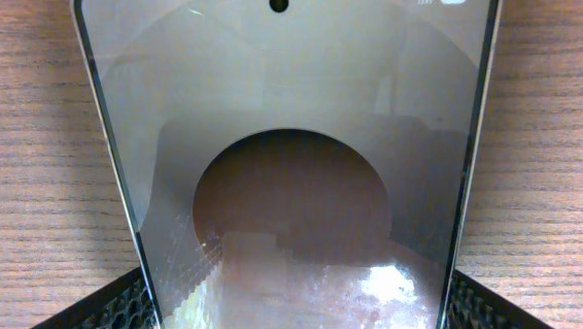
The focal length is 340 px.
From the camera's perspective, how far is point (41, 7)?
0.07m

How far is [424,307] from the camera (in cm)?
9.0

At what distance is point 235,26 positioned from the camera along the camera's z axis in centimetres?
6.7

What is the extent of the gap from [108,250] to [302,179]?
0.06 m

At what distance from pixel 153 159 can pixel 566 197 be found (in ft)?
0.34

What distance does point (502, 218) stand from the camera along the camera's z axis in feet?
0.28

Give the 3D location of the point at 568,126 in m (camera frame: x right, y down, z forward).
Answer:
(0.065, -0.009, 0.077)

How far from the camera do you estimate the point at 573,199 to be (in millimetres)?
84

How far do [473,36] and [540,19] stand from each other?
0.052 ft

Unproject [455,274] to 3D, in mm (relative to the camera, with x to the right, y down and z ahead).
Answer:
(44, 30, 88)

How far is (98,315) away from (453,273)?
0.09 m

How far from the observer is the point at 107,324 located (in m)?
0.07

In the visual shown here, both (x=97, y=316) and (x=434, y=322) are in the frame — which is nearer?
(x=97, y=316)

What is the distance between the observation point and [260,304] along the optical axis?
93 millimetres

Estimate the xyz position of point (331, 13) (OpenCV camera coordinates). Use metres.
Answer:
(0.008, -0.029, 0.066)

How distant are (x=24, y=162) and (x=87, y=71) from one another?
3.1 centimetres

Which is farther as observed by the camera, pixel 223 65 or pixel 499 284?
pixel 499 284

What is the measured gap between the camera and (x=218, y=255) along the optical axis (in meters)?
0.09

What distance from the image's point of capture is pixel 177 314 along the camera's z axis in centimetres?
9.6
